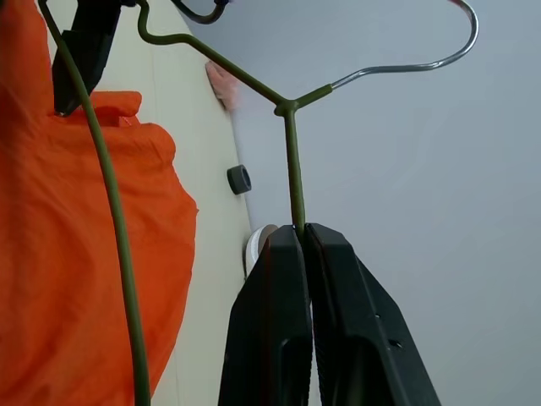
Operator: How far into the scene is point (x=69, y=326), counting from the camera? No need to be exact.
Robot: Around 20 centimeters.
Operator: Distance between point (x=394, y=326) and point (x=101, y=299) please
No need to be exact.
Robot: Around 21 centimeters.
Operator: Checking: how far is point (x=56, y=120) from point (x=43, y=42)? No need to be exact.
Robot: Around 6 centimeters.
